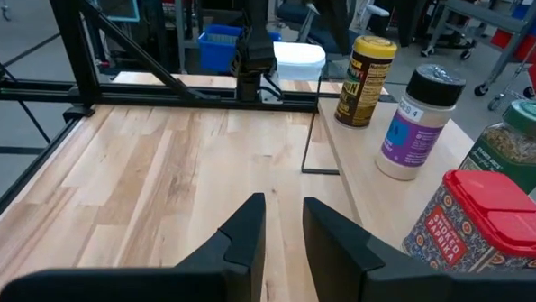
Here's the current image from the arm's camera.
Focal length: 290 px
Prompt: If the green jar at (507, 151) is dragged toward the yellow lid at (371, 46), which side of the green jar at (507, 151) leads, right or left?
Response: left

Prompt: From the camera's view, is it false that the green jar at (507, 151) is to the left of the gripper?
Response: yes

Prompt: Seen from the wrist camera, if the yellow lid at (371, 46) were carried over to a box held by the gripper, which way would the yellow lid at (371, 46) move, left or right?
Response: left

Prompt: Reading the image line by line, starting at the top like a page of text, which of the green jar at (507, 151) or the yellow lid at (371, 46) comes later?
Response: the green jar

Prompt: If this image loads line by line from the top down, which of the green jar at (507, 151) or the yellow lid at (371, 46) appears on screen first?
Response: the yellow lid

